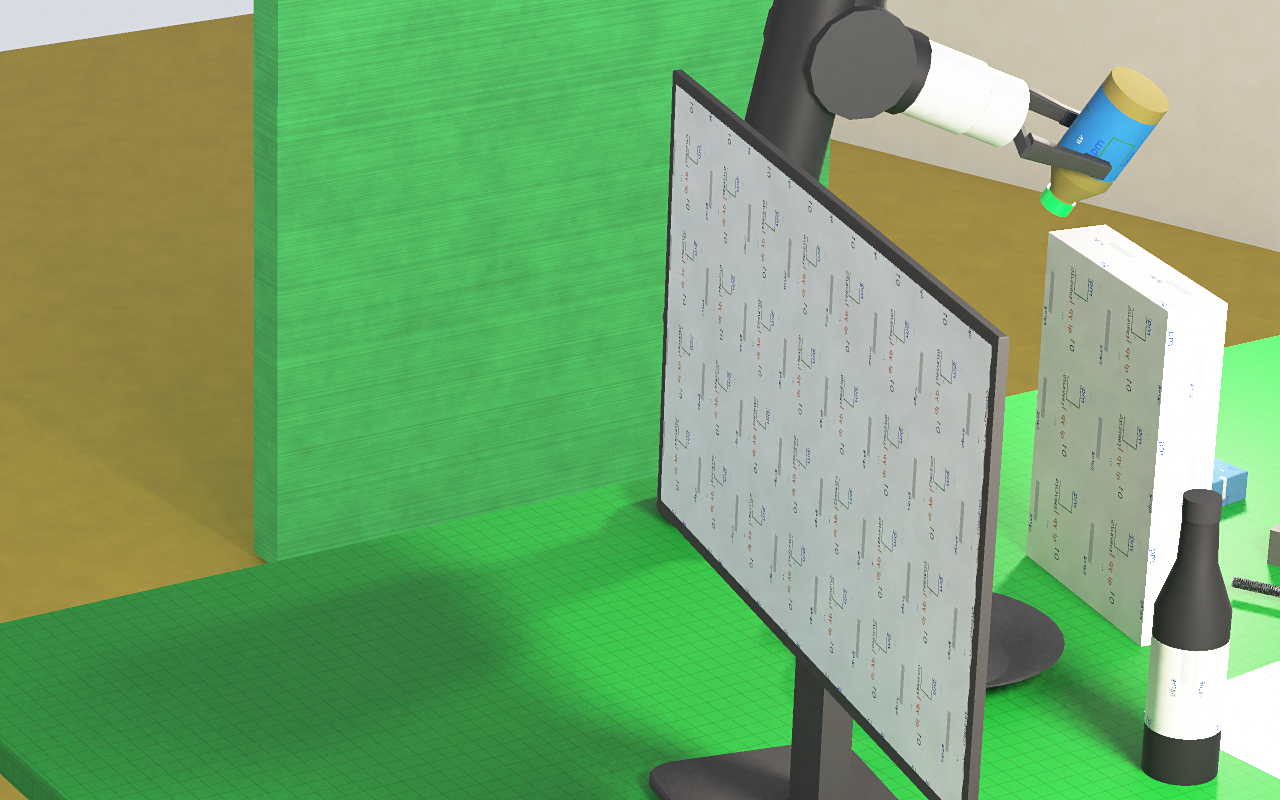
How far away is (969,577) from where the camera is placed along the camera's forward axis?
2.930 m

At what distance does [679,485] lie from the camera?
344.2 cm

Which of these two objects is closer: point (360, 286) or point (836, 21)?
point (836, 21)

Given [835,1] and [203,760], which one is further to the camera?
[835,1]

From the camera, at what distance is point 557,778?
10.999 ft

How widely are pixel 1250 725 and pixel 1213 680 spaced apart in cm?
14.6

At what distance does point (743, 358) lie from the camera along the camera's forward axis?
3.282 meters

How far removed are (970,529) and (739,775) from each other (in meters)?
0.492

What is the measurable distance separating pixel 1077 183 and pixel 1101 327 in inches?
10.31

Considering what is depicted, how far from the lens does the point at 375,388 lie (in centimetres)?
590.1

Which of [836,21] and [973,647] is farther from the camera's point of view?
[836,21]

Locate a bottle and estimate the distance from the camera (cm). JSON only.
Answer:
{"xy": [1106, 135], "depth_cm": 380.2}

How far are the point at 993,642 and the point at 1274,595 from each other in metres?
0.265

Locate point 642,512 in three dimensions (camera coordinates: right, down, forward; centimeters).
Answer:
(0.2, 9.9, 383.6)

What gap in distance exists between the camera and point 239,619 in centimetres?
360.2

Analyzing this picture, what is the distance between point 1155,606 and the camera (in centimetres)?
334.8

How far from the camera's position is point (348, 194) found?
577.2 centimetres

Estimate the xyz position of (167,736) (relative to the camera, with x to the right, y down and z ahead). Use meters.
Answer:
(-0.368, 0.262, 3.398)
